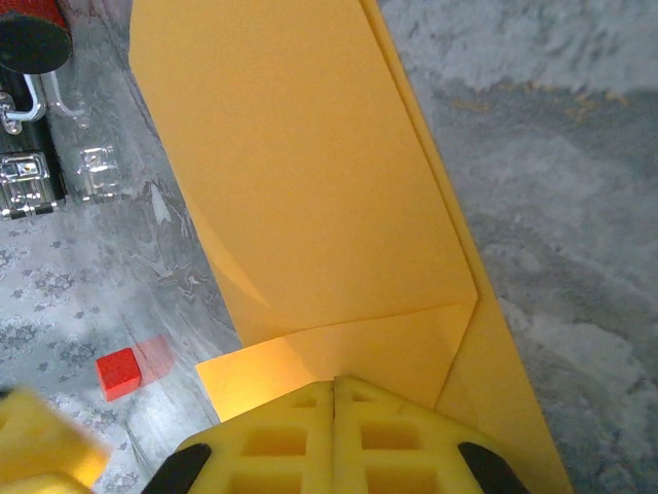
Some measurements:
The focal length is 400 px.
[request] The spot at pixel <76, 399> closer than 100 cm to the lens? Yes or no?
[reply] Yes
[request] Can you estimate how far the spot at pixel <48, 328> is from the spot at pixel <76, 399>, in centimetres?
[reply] 11.9
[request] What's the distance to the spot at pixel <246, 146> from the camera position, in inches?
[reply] 3.9
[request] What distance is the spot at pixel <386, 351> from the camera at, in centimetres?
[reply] 8.0
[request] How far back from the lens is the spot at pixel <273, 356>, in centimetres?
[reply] 11.3
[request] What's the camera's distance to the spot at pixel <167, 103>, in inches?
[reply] 5.1
